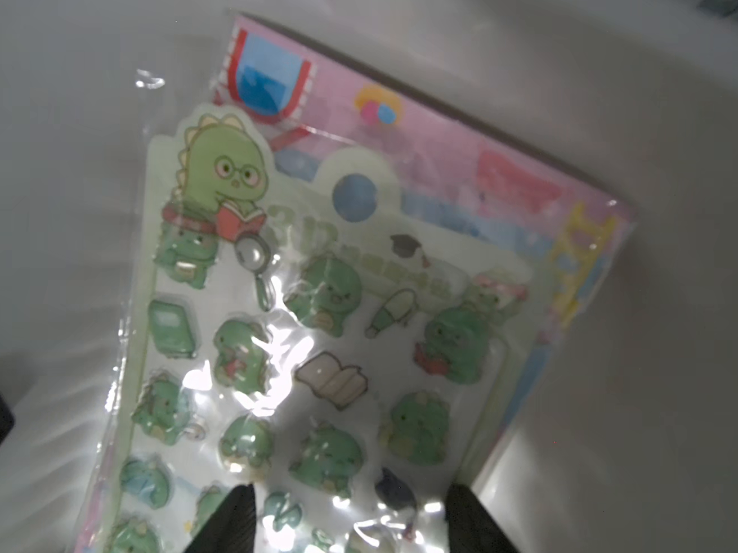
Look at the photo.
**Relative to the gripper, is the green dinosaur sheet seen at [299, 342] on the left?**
Yes.

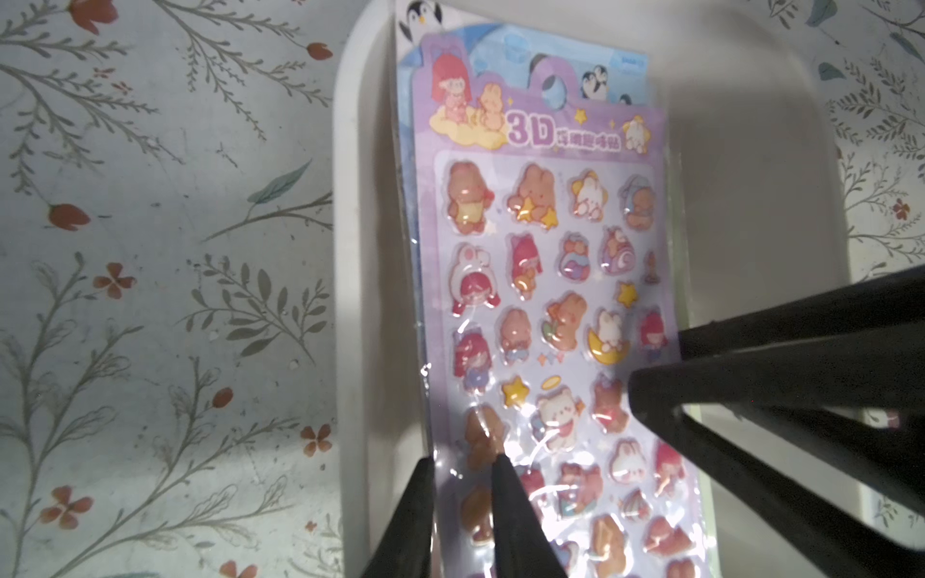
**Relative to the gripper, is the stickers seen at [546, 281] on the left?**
No.

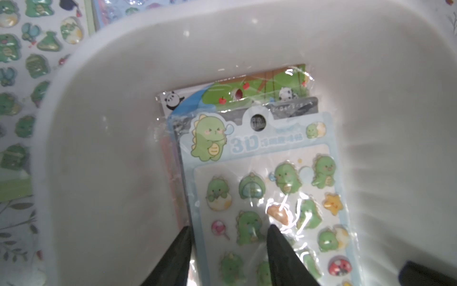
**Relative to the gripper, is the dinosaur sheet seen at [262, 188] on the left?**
No.

